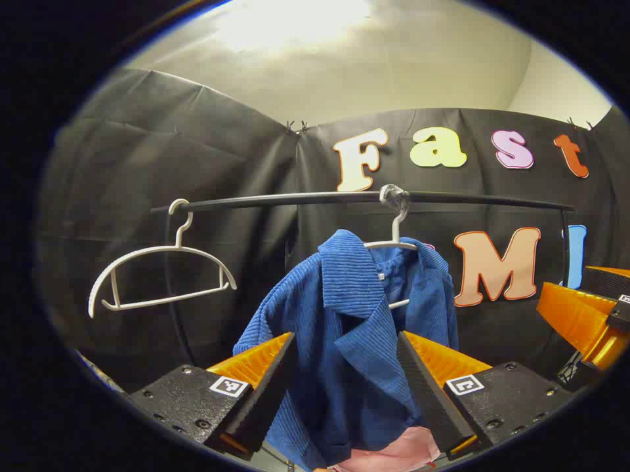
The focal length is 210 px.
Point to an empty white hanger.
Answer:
(160, 275)

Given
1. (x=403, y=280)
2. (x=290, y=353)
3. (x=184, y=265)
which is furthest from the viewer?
(x=184, y=265)

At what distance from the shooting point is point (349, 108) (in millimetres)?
1104

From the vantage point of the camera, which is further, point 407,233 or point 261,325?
point 407,233

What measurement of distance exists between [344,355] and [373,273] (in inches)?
3.58

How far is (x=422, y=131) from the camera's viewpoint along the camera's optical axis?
71.1cm

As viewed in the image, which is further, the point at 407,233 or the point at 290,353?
the point at 407,233

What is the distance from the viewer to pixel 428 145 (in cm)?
69.0

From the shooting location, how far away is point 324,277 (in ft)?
0.564

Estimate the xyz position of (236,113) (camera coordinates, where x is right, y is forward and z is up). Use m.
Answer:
(-0.376, 0.745, 0.613)

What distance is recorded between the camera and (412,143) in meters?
0.734

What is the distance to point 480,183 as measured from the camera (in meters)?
0.554

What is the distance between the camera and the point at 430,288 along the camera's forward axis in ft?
0.760

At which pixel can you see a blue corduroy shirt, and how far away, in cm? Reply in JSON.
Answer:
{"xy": [347, 341], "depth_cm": 15.9}

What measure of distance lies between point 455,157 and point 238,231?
0.895m

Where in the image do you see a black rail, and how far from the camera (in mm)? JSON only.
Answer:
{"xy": [354, 198], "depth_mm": 273}

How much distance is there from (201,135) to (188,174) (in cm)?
18.6

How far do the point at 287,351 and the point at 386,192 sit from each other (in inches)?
9.17

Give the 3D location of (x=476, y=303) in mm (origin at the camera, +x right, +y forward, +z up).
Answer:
(506, 493, -249)

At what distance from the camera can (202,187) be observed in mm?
630
